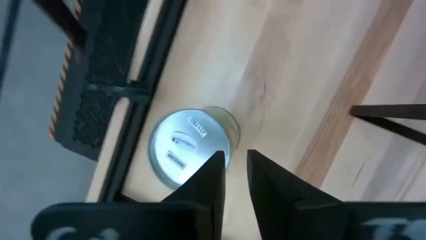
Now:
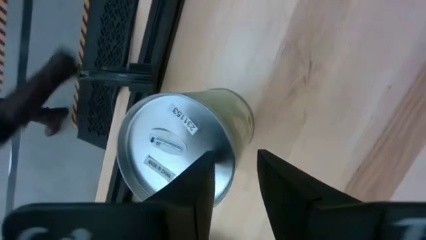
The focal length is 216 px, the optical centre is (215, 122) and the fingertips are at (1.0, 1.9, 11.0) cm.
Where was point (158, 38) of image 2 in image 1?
[154, 62]
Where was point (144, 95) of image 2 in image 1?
[140, 105]
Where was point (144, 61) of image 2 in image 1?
[142, 79]
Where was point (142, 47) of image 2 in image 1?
[141, 67]
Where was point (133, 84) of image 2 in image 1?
[132, 96]
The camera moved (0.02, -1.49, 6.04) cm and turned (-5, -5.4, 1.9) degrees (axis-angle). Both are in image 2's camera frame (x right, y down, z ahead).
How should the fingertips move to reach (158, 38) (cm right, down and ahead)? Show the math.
Match in image 1: (154, 62)
Lens distortion: small
With the camera's turn undone = (154, 62) rotated by (5, 5.4, -1.9) degrees = (172, 45)
Parallax in x = 172 - 158 = 14 px
Pixels from centre = 172 - 215 = -43 px
Depth = (focal length × move right - pixels from centre × move ahead) / parallax = (216 × 0.02 - (-43) × 6.04) / 14 = (4.32 - (-259.72)) / 14 = 264.04 / 14 = 18.9 cm
Right of the camera = (x - centre x) × depth / focal length = (158 - 215) × 18.9 / 216 = -5.0 cm
Down from the camera = (y - centre y) × depth / focal length = (38 - 122) × 18.9 / 216 = -7.3 cm
Offset = (right, down, depth) - fingertips = (-5.0, -7.3, 18.9) - (1.0, 1.9, 11.0) = (-6.0, -9.2, 7.9) cm
If I closed now, would that point be between the fingertips? no
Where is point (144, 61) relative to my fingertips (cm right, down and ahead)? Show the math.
Match in image 1: (142, 79)
Lens distortion: small
With the camera's turn undone = (142, 79) rotated by (5, 5.4, -1.9) degrees = (161, 63)
Parallax in x = 161 - 144 = 17 px
Pixels from centre = 161 - 215 = -54 px
Depth = (focal length × move right - pixels from centre × move ahead) / parallax = (216 × 0.02 - (-54) × 6.04) / 17 = (4.32 - (-326.16)) / 17 = 330.48 / 17 = 19.4 cm
Right of the camera = (x - centre x) × depth / focal length = (144 - 215) × 19.4 / 216 = -6.4 cm
Down from the camera = (y - centre y) × depth / focal length = (61 - 122) × 19.4 / 216 = -5.5 cm
Offset = (right, down, depth) - fingertips = (-6.4, -5.5, 19.4) - (1.0, 1.9, 11.0) = (-7.4, -7.4, 8.4) cm
If I closed now, would that point be between the fingertips? no
